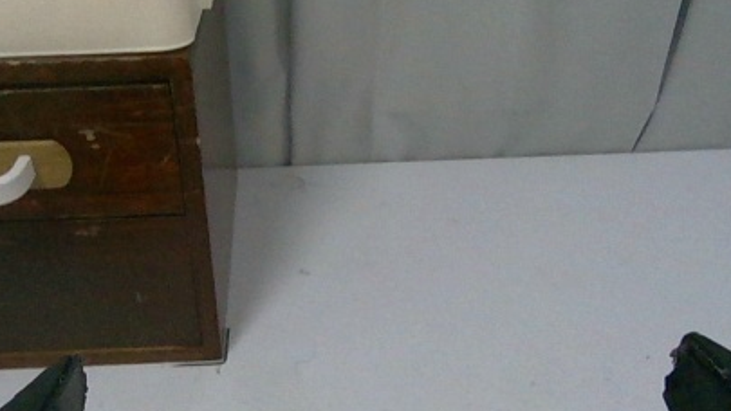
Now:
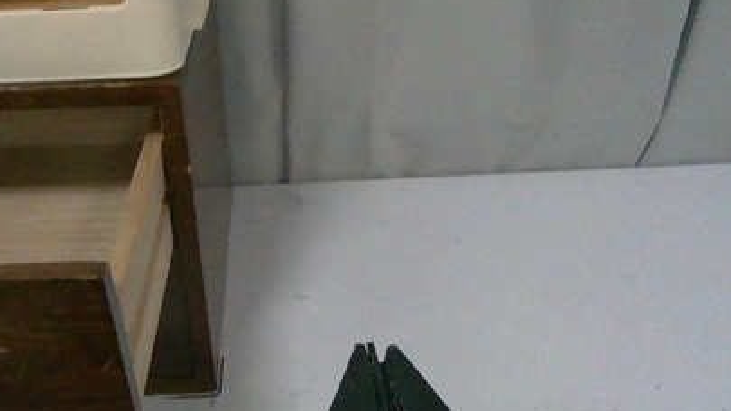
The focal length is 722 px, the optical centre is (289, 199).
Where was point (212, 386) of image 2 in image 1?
[217, 354]
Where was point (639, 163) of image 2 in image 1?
[635, 148]
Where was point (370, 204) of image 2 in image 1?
[372, 187]
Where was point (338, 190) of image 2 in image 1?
[340, 173]
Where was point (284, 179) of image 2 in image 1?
[287, 162]
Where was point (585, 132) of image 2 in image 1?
[582, 118]
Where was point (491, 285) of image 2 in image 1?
[488, 263]
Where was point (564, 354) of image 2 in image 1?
[557, 327]
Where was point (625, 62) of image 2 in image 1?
[620, 48]
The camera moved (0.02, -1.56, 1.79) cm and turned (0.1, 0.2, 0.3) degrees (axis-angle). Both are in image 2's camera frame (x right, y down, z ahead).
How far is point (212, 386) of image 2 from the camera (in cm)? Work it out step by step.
In image 1: (217, 354)
Lens distortion: small
With the camera's turn undone = (217, 354) rotated by (-0.1, -0.2, -0.3) degrees = (215, 356)
Shift in y = 356 − 386 = -30 px
Pixels from centre = 356 − 199 = 157 px
Depth = (focal length × move down − pixels from centre × move ahead) / shift = (722 × (-1.56) − 157 × 1.79) / (-30) = (-1126.32 − 281.03) / (-30) = -1407.35 / (-30) = 46.9 cm
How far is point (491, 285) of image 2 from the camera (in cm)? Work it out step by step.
In image 1: (488, 263)
Lens distortion: small
With the camera's turn undone = (488, 263) rotated by (-0.1, -0.2, -0.3) degrees = (486, 263)
Shift in y = 263 − 285 = -22 px
Pixels from centre = 263 − 199 = 64 px
Depth = (focal length × move down − pixels from centre × move ahead) / shift = (722 × (-1.56) − 64 × 1.79) / (-22) = (-1126.32 − 114.56) / (-22) = -1240.88 / (-22) = 56.4 cm
